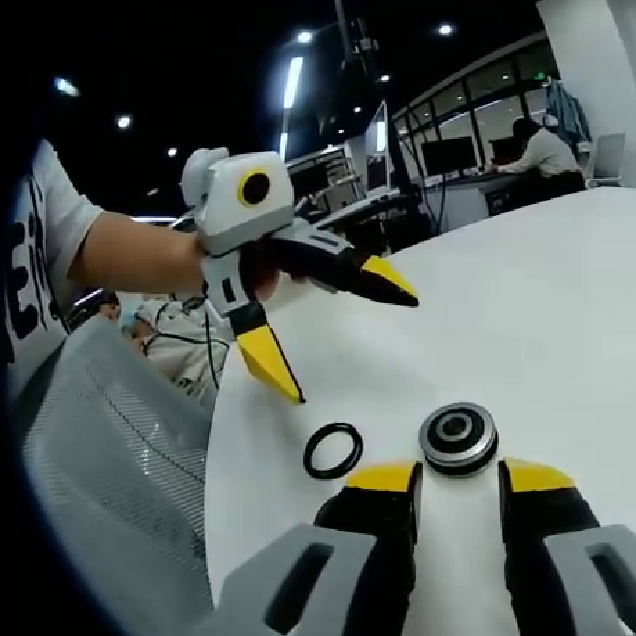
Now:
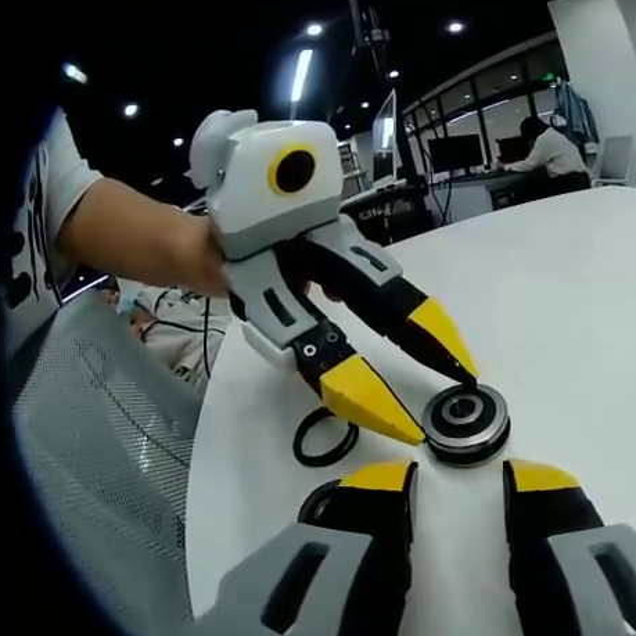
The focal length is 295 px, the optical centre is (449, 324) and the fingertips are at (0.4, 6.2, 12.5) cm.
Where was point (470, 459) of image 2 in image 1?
[463, 471]
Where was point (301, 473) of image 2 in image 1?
[312, 485]
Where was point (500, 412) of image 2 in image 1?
[488, 428]
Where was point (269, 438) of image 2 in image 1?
[282, 450]
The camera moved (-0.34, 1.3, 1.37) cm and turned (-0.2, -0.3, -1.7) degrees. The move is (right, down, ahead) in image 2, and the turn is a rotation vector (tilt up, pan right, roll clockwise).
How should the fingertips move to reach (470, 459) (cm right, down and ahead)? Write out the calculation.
Same point in image 1: (463, 471)
Lens distortion: too large to triangulate
Estimated depth ~ 12.3 cm
Right of the camera ~ 1.0 cm
Down from the camera ~ 6.1 cm
Offset = (right, down, depth) - fingertips = (1.0, 6.1, 12.3) - (0.4, 6.2, 12.5) = (0.6, -0.1, -0.2) cm
Between the fingers? yes
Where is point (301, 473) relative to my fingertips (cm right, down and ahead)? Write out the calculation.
Same point in image 1: (312, 485)
Lens distortion: too large to triangulate
Estimated depth ~ 13.6 cm
Right of the camera ~ -8.4 cm
Down from the camera ~ 8.4 cm
Offset = (right, down, depth) - fingertips = (-8.4, 8.4, 13.6) - (0.4, 6.2, 12.5) = (-8.8, 2.2, 1.1) cm
Between the fingers? no
